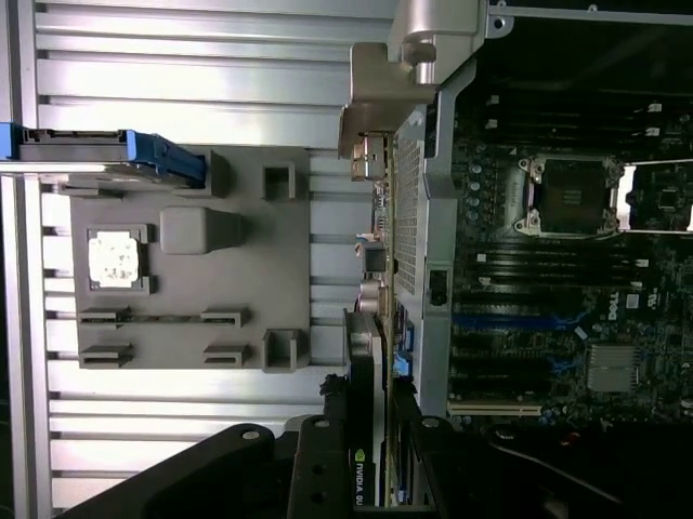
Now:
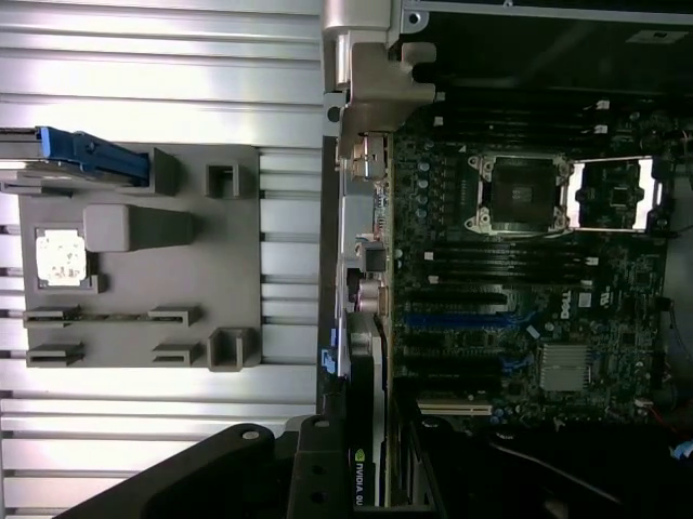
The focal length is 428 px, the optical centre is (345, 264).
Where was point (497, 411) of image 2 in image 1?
[546, 412]
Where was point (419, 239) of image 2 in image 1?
[469, 241]
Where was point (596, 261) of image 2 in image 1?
[646, 262]
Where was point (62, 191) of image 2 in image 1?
[115, 193]
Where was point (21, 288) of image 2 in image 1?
[70, 289]
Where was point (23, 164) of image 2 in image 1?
[103, 167]
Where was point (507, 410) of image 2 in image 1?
[554, 410]
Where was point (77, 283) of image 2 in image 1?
[128, 285]
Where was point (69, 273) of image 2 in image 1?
[121, 274]
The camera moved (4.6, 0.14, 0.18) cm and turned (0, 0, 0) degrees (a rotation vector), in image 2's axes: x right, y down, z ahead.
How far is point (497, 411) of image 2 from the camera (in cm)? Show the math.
Same point in image 1: (546, 412)
Lens distortion: small
With the camera's turn undone = (546, 412) rotated by (0, 0, 0) degrees = (546, 412)
Parallax in x = 546 − 497 = 49 px
Pixels from centre = 546 − 345 = 201 px
Depth = (focal length × move right − pixels from centre × move ahead) ÷ parallax = (428 × 4.6 − 201 × 0.18) ÷ 49 = (1968.8 − 36.18) ÷ 49 = 1932.62 ÷ 49 = 39.4 cm
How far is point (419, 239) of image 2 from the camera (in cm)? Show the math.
Same point in image 1: (469, 241)
Lens distortion: small
With the camera's turn undone = (469, 241) rotated by (0, 0, 0) degrees = (469, 241)
Parallax in x = 469 − 419 = 50 px
Pixels from centre = 469 − 345 = 124 px
Depth = (focal length × move right − pixels from centre × move ahead) ÷ parallax = (428 × 4.6 − 124 × 0.18) ÷ 50 = (1968.8 − 22.32) ÷ 50 = 1946.48 ÷ 50 = 38.9 cm
